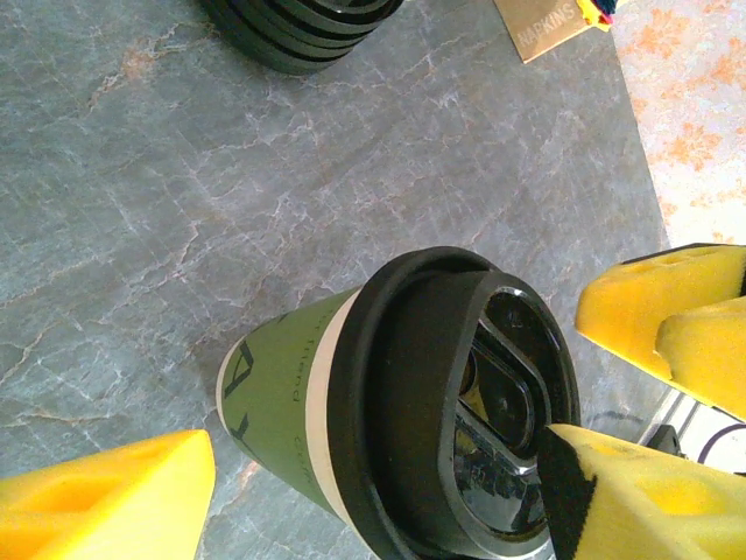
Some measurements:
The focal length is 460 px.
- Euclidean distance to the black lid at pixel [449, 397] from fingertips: 19 millimeters.
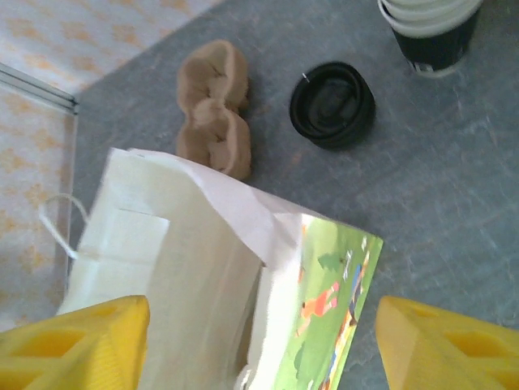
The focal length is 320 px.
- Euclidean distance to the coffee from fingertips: 316 millimeters.
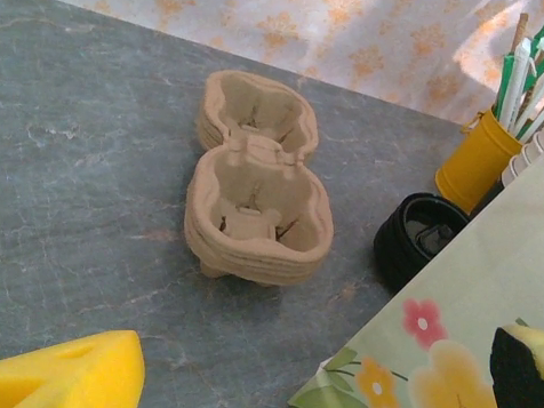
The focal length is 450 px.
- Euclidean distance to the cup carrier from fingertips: 281 millimeters.
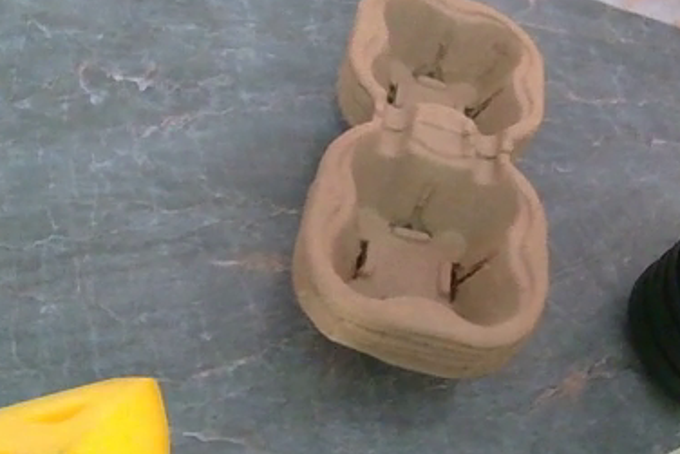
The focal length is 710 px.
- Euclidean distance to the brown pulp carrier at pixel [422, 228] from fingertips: 254 millimeters.
